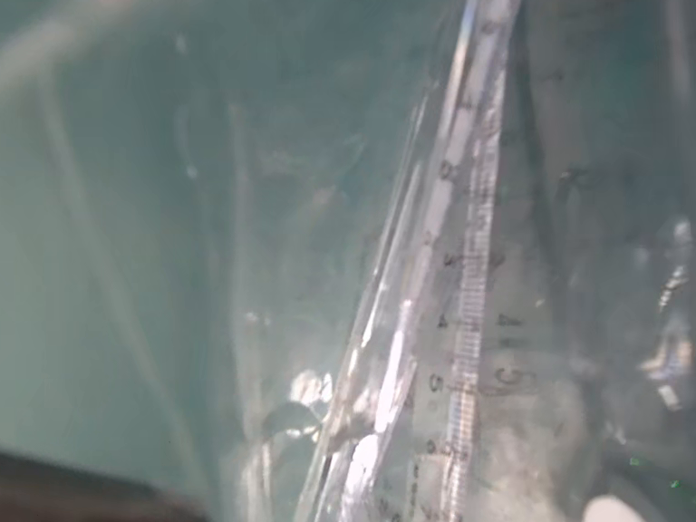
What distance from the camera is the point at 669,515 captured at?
0.314 ft

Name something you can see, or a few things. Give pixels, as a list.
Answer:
- ruler [458,383]

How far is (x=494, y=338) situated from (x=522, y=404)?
0.01m

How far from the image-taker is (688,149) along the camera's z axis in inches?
3.64

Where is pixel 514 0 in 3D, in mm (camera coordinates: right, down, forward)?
(29, -42, 111)

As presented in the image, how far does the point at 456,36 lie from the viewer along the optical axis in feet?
0.39

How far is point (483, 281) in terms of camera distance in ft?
0.39

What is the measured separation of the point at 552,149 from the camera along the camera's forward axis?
10.7cm

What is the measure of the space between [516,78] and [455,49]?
0.57 inches

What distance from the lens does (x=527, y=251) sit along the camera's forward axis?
0.11 meters

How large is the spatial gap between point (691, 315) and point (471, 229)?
43 millimetres

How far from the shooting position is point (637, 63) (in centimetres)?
9.7

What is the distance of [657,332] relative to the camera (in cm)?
9.6

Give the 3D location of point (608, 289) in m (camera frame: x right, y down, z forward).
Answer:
(0.044, 0.005, 0.102)
